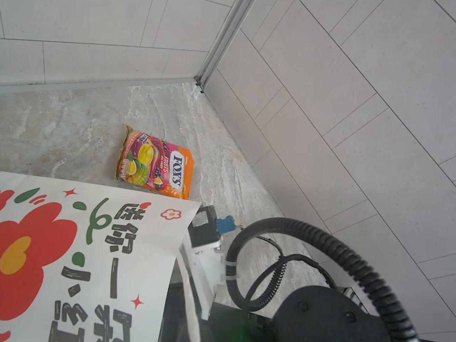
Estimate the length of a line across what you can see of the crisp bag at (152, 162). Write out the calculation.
Physical size: about 16.7 cm
Opposite edges: (120, 152), (192, 175)
Size in the image = sqrt((192 - 120)^2 + (175 - 152)^2) = 76 px
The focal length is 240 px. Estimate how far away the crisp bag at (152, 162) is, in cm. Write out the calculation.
Depth = focal length * physical size / size in the image = 240 * 16.7 / 76 = 52.7 cm
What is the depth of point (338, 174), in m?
0.60
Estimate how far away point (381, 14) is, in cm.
46.0
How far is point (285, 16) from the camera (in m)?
0.58
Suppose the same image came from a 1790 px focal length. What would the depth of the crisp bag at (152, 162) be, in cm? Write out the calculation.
Depth = focal length * physical size / size in the image = 1790 * 16.7 / 76 = 393.3 cm
